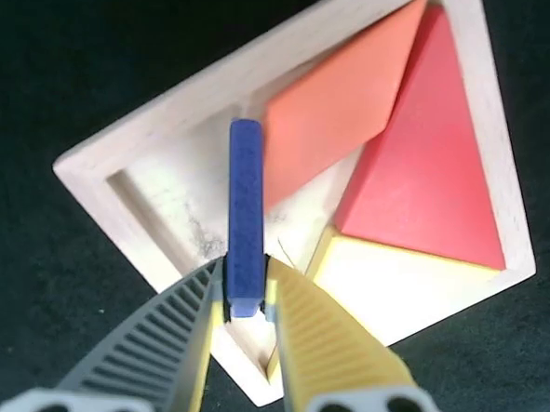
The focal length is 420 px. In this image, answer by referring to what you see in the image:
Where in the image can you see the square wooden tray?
(157,128)

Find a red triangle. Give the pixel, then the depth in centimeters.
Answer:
[426,173], 13.4 centimeters

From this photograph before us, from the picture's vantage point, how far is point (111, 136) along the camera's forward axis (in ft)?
0.38

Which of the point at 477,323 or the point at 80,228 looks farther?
the point at 477,323

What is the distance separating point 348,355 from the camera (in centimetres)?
8.9

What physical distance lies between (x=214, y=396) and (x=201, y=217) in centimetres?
8.5

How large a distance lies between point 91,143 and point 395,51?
0.283ft

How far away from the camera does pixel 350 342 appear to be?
93 mm

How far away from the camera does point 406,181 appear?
13.4 centimetres

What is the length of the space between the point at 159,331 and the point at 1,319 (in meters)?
0.09

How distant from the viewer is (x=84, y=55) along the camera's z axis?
0.11 m

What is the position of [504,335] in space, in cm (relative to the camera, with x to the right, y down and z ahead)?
(9.6, 5.4, 18.2)

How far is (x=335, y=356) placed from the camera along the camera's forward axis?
0.09 metres

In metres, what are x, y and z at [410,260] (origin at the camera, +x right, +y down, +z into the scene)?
(0.047, 0.019, 0.150)

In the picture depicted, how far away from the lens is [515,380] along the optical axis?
0.20 metres

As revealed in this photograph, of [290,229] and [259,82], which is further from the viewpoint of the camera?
[290,229]

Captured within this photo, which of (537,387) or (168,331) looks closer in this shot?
(168,331)

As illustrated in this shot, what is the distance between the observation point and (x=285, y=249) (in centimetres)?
14.7

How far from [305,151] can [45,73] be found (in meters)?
0.07
